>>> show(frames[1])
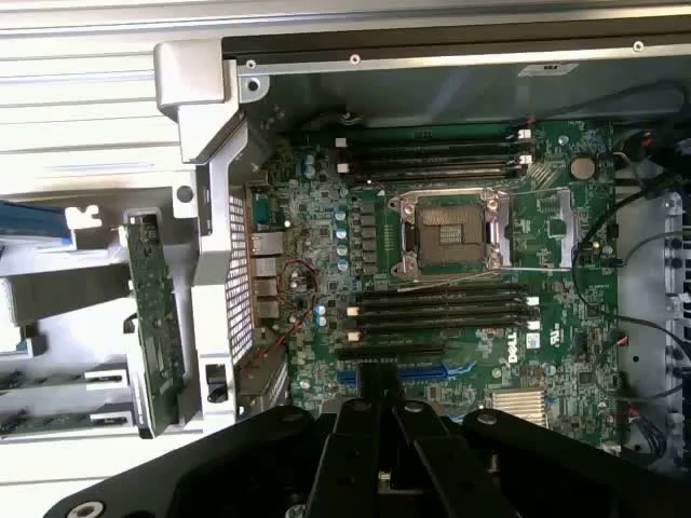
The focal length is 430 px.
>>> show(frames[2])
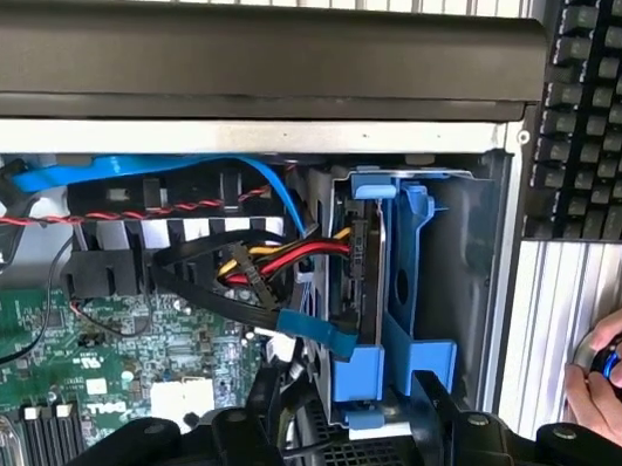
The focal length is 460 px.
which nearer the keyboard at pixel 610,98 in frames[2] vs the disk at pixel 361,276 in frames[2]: The disk
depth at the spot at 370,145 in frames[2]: 16.5 cm
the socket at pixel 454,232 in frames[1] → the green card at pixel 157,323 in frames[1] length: 24.6 cm
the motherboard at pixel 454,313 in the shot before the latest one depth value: 36.2 cm
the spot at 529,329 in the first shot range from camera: 36.6 cm
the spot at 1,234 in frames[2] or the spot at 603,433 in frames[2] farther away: The spot at 603,433 in frames[2]
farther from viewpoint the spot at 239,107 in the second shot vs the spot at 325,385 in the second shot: The spot at 325,385 in the second shot
